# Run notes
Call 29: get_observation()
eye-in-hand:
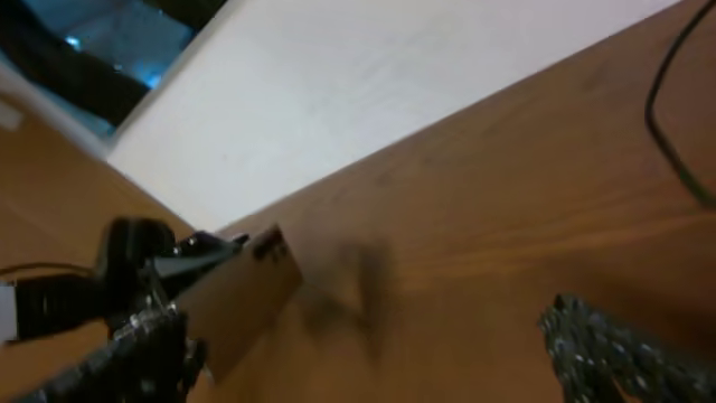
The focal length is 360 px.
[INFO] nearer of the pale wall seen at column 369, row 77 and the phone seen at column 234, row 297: the phone
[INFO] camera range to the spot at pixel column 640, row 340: 6.4 centimetres
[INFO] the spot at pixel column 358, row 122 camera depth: 69.9 centimetres
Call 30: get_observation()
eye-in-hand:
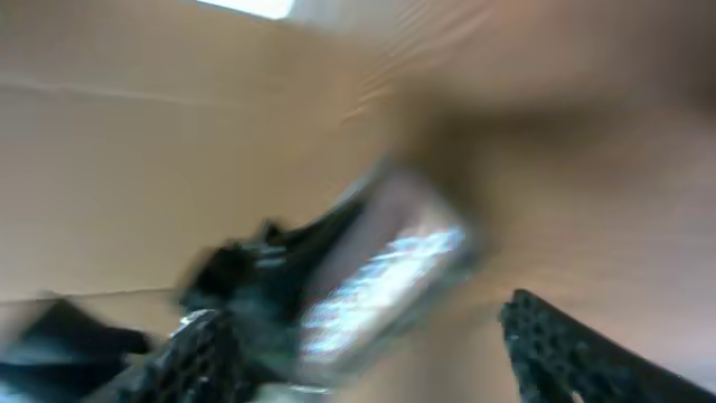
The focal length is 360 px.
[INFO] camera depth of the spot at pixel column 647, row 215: 17.2 centimetres
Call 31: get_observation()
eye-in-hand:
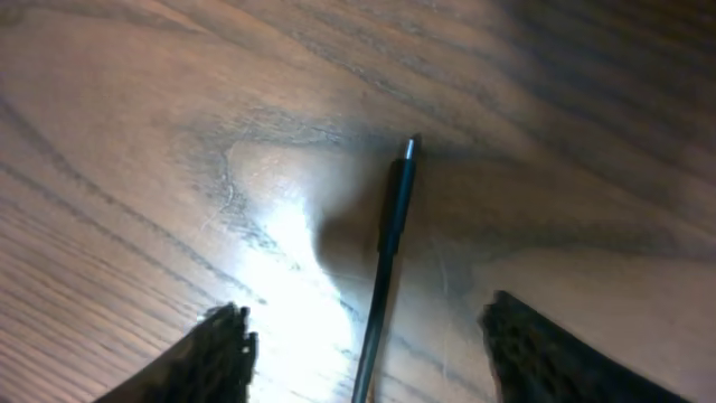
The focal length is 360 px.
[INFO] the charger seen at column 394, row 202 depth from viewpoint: 12.3 centimetres
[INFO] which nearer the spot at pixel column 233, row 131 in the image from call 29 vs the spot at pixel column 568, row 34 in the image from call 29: the spot at pixel column 568, row 34 in the image from call 29
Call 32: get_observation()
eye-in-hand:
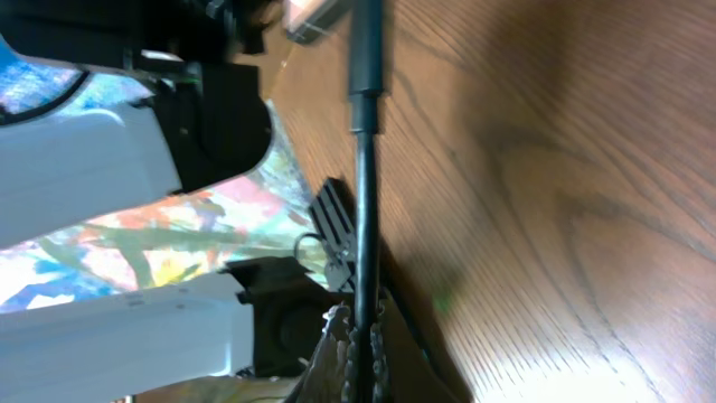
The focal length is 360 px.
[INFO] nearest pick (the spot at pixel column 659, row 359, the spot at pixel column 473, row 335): the spot at pixel column 659, row 359
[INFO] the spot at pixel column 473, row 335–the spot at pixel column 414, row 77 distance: 27.6 centimetres
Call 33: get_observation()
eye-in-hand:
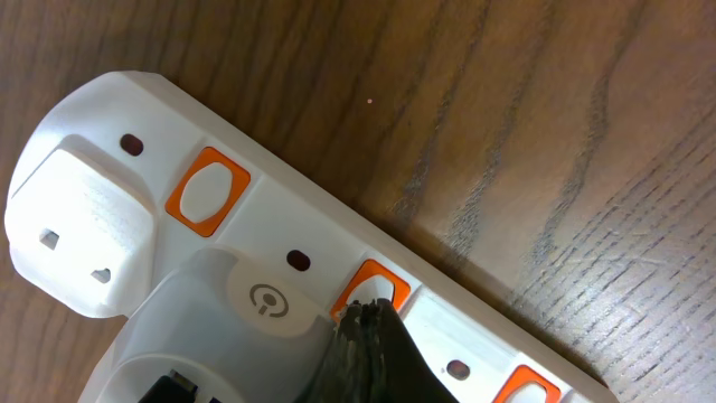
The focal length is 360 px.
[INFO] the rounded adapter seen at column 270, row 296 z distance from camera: 8.6 centimetres
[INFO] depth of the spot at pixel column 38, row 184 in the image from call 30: 61.1 centimetres
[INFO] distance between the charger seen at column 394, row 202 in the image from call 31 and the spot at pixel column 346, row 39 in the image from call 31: 5.6 centimetres
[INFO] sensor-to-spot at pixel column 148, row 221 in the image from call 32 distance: 84.9 centimetres
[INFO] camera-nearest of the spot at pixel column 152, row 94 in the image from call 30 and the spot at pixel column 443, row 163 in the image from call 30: the spot at pixel column 443, row 163 in the image from call 30
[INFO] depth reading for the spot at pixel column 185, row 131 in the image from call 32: 20.0 centimetres
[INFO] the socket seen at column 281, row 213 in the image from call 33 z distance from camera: 10.0 centimetres
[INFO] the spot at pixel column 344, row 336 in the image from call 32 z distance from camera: 7.8 centimetres
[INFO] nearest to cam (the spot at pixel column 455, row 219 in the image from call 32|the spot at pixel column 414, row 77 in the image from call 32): the spot at pixel column 455, row 219 in the image from call 32
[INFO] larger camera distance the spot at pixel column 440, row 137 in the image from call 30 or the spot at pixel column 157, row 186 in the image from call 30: the spot at pixel column 157, row 186 in the image from call 30
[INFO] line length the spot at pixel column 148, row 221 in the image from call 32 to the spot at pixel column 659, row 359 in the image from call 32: 92.2 centimetres
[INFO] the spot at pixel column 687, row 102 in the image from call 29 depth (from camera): 34.7 centimetres
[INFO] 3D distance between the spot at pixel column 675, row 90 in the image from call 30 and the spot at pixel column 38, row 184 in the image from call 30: 81.6 centimetres
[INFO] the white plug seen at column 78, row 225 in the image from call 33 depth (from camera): 10.1 centimetres
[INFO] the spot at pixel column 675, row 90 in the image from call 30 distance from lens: 15.9 centimetres
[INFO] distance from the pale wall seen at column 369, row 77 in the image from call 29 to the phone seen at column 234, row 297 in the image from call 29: 45.0 centimetres
